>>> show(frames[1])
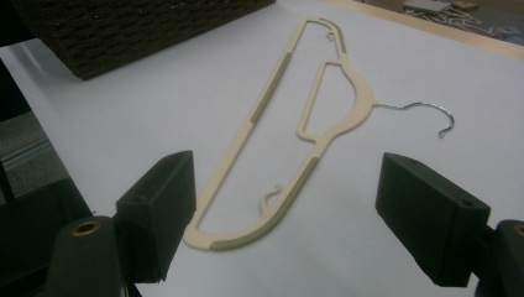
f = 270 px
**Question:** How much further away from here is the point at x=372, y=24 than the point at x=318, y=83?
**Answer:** 10.8 cm behind.

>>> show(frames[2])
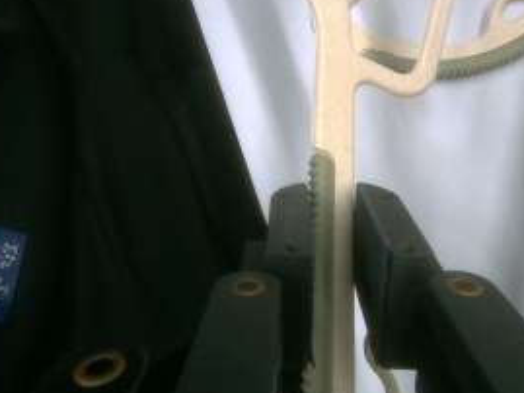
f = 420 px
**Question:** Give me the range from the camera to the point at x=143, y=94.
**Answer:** Roughly 26.9 cm from the viewpoint.

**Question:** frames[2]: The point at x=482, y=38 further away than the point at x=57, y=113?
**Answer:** No.

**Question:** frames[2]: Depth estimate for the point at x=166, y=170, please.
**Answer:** Around 26.1 cm.

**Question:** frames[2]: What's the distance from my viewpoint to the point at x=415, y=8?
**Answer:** About 15.6 cm.

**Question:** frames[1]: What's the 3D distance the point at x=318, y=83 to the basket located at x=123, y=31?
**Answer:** approx 26.1 cm

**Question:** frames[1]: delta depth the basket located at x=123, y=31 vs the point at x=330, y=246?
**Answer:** It's 15.2 cm farther away.

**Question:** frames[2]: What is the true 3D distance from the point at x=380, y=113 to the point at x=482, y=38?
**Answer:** My estimate is 4.7 cm.

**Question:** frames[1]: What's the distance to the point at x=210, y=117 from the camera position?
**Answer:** Roughly 29.6 cm from the viewpoint.

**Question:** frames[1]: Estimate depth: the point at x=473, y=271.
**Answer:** Somewhere near 6.9 cm.

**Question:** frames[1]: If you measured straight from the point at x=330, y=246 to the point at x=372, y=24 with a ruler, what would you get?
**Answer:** ~39.0 cm

